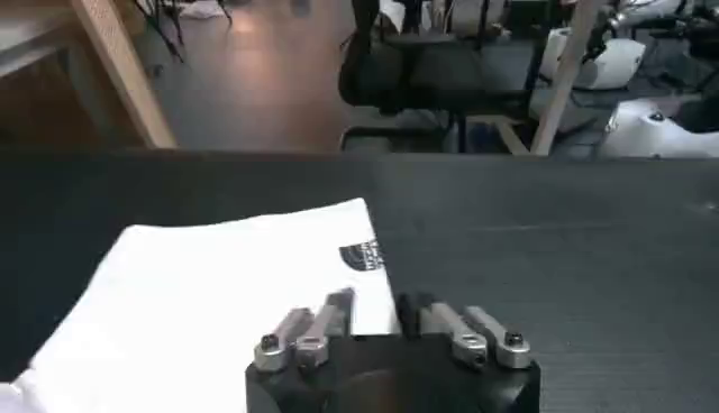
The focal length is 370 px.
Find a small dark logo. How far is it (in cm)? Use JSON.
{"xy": [360, 257], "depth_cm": 23.8}
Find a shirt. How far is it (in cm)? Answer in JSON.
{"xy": [215, 297], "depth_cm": 21.9}
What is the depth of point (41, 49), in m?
0.798
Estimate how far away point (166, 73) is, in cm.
255.8
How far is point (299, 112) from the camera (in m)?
2.113
